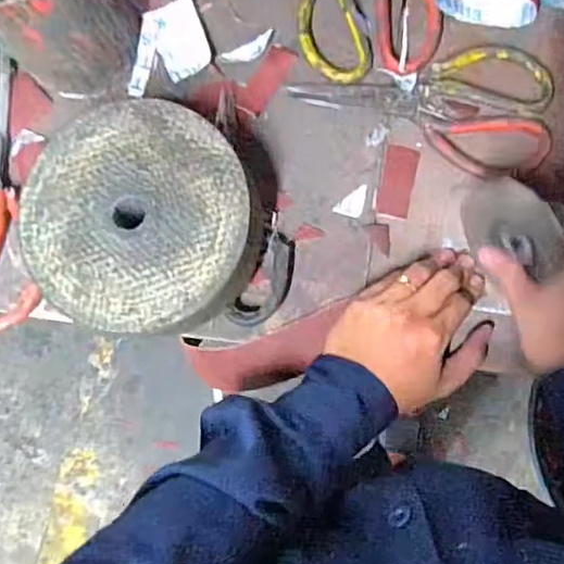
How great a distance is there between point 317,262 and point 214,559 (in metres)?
0.235

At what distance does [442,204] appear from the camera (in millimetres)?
482

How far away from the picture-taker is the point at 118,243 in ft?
1.492

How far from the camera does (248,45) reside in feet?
1.692

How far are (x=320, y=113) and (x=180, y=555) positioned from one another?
1.116 feet

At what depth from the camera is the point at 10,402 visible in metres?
1.467

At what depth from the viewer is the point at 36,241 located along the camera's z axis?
469 millimetres

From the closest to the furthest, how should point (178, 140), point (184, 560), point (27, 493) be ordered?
point (184, 560) < point (178, 140) < point (27, 493)

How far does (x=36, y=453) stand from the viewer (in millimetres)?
1446

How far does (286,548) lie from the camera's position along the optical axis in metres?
0.348

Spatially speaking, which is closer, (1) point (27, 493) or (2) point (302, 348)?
(2) point (302, 348)

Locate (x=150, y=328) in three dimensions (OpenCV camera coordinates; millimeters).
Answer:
(-88, 34, 437)

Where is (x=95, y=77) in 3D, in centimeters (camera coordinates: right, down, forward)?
(-13.9, -15.5, 50.9)

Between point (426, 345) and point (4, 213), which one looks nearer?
point (426, 345)

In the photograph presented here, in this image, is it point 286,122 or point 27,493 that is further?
point 27,493

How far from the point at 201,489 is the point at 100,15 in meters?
0.334

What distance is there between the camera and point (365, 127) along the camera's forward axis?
493 millimetres

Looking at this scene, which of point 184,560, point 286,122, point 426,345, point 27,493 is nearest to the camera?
point 184,560

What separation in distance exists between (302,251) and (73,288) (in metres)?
0.167

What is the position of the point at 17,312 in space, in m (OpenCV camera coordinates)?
(-0.196, 0.025, 0.496)

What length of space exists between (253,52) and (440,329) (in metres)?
0.274

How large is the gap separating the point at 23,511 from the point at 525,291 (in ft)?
4.450

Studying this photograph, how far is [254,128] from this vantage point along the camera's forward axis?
1.651 feet
